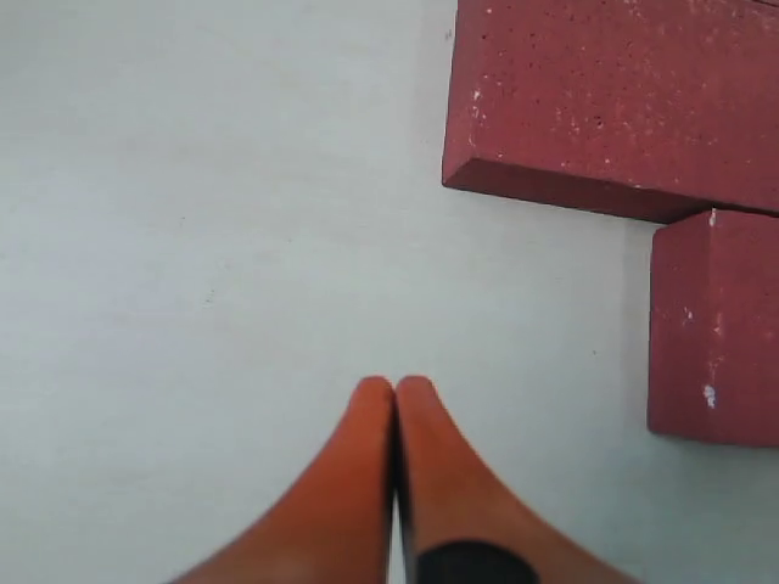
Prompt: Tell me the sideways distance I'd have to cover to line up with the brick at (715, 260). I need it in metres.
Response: 0.162 right

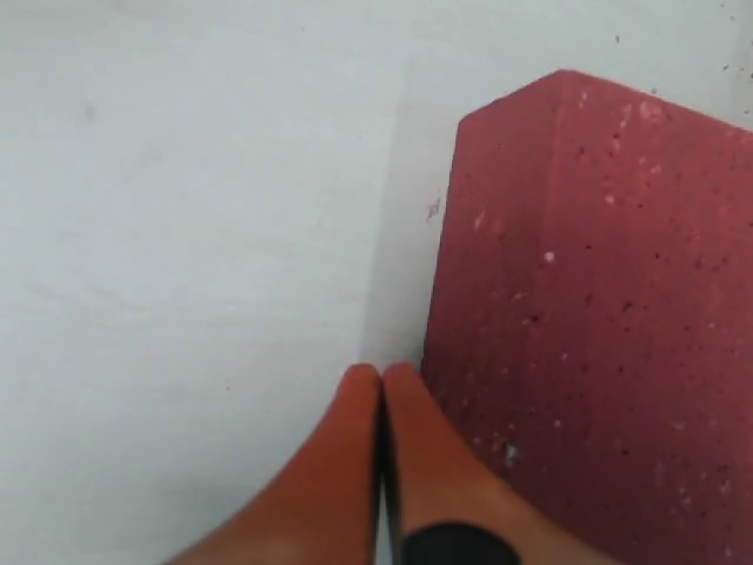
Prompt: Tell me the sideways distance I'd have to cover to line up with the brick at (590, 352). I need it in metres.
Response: 0.049 right

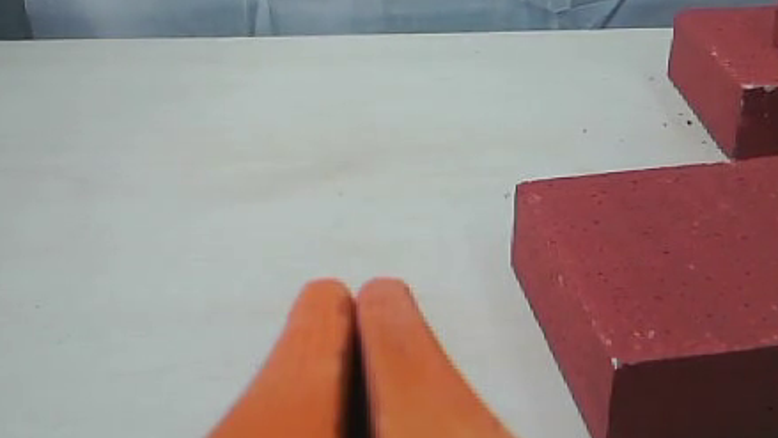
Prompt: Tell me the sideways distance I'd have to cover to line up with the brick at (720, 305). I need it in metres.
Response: 0.138 right

